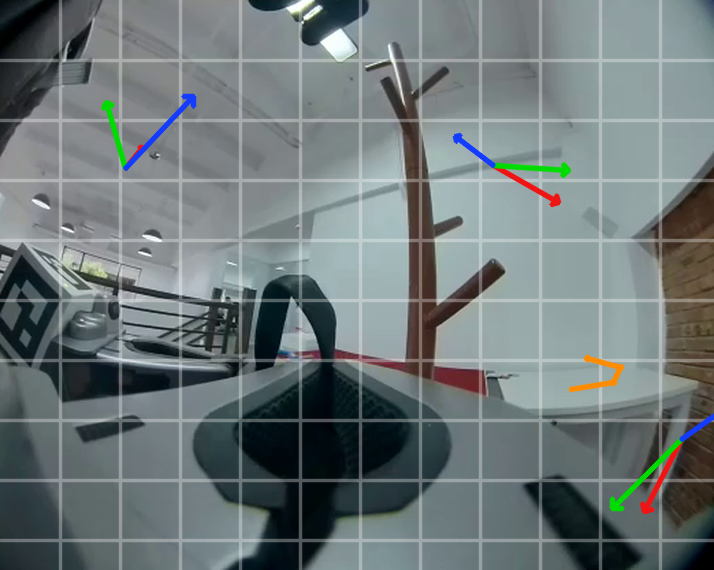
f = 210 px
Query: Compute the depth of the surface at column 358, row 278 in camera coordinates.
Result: Roughly 1.68 m
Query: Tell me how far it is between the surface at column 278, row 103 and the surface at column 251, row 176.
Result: Roughly 1.60 m
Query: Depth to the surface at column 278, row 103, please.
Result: Roughly 1.85 m
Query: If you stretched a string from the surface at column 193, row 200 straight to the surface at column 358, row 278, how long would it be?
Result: Roughly 4.70 m
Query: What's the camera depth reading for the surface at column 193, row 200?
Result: Roughly 3.72 m
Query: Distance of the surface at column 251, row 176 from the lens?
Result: Roughly 3.10 m
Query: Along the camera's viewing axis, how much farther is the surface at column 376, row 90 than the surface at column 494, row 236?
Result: Roughly 0.23 m
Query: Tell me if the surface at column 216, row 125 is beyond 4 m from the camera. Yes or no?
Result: No
